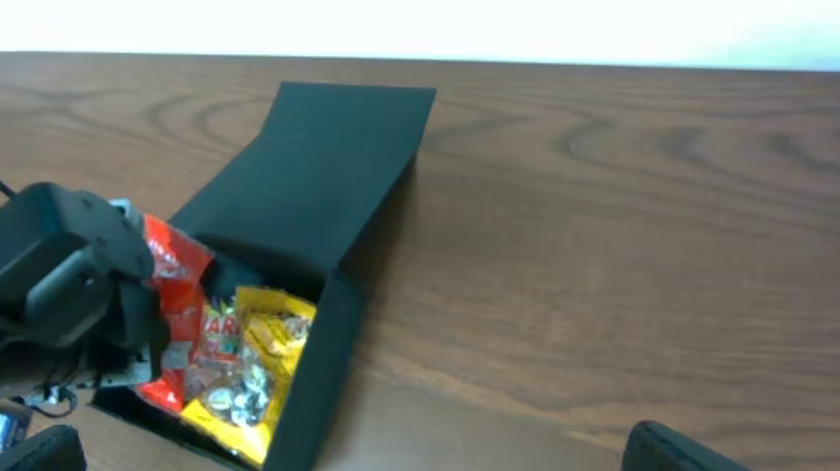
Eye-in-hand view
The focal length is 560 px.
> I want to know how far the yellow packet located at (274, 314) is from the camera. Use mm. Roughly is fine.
Around 523 millimeters
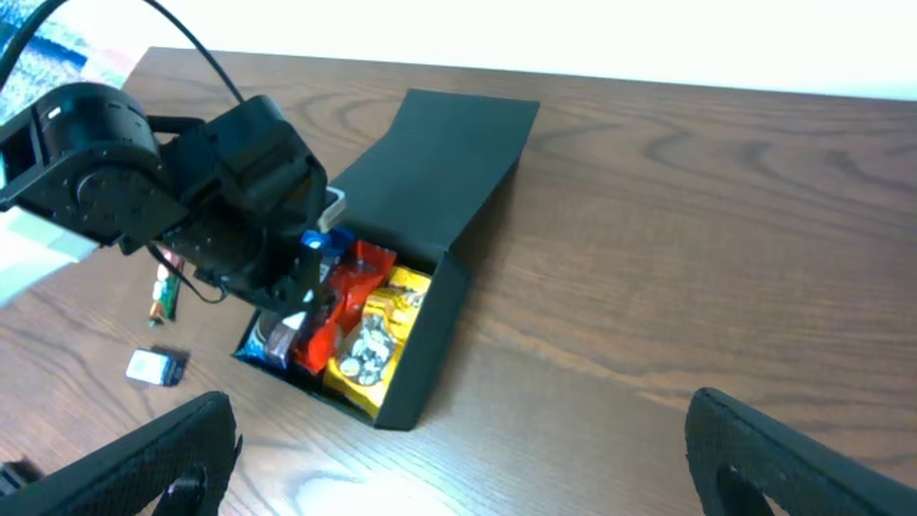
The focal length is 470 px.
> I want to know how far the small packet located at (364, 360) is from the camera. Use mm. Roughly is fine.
Around 481 millimeters
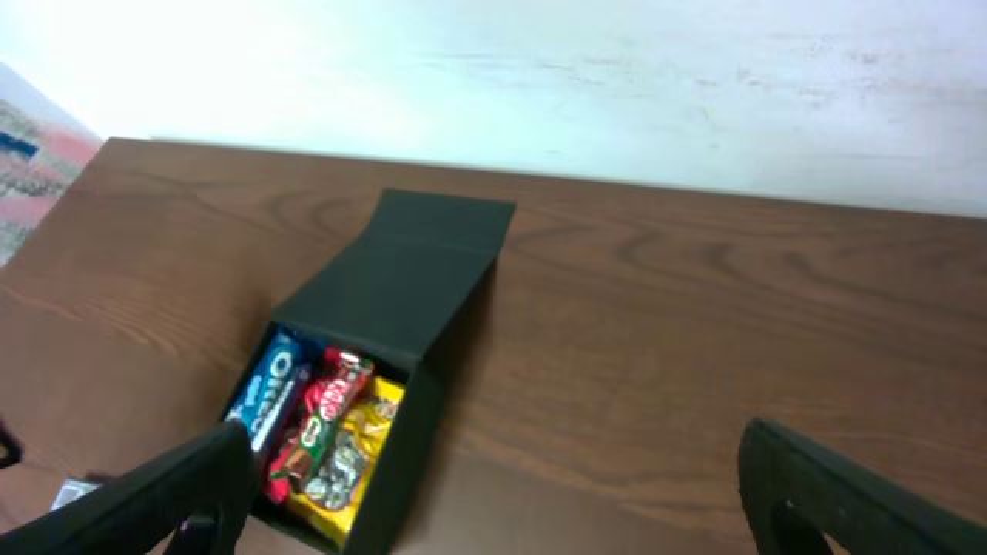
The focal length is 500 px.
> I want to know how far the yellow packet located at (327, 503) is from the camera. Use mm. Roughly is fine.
Around 465 millimeters
